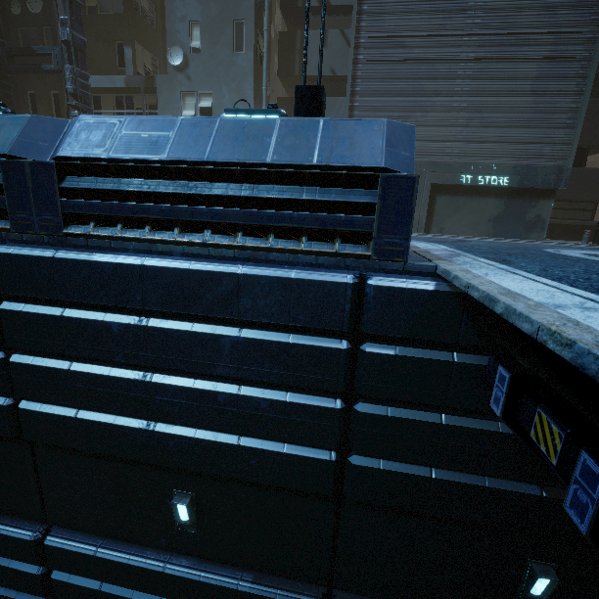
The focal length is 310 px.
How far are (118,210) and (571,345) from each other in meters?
5.63

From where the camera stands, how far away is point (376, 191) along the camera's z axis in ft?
14.0

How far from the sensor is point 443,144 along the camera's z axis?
13.2 metres

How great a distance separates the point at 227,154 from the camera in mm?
4581

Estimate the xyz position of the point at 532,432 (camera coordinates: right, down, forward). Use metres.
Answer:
(2.24, 1.27, 3.01)

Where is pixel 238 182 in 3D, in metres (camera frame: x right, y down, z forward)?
(-0.90, -1.73, 4.59)

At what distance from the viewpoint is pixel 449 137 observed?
1305 cm

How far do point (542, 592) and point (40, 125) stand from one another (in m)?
11.4

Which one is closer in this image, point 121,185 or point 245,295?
point 245,295

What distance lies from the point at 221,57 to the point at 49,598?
20.3 meters

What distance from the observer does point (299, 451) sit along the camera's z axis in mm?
4986

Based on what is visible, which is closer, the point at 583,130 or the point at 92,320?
the point at 92,320

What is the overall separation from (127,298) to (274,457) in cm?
339

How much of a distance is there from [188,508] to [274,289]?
14.6ft

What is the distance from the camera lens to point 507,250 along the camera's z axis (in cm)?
781

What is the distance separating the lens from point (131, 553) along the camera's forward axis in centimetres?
639

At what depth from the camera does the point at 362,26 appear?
41.3 ft

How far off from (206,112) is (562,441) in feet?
61.1

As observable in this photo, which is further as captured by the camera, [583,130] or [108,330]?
[583,130]

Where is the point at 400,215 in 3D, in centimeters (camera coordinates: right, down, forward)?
(138, -114, 423)

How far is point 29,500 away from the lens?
665cm

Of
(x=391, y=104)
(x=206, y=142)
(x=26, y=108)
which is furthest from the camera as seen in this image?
(x=26, y=108)

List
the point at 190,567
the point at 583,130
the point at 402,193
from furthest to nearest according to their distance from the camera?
1. the point at 583,130
2. the point at 190,567
3. the point at 402,193
